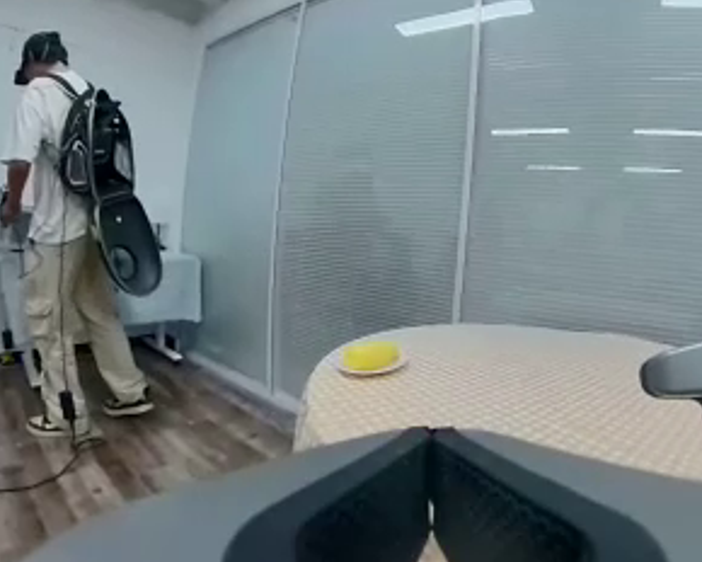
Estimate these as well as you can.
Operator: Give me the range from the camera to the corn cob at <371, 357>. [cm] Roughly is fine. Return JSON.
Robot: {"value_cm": 68}
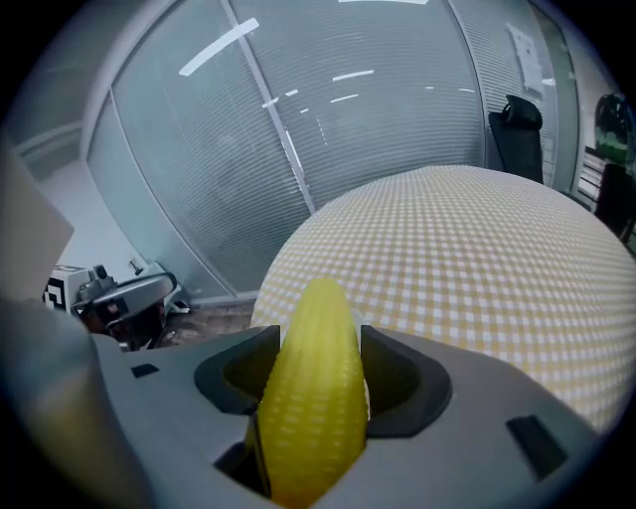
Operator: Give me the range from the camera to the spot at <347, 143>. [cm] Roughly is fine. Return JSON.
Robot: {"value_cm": 60}
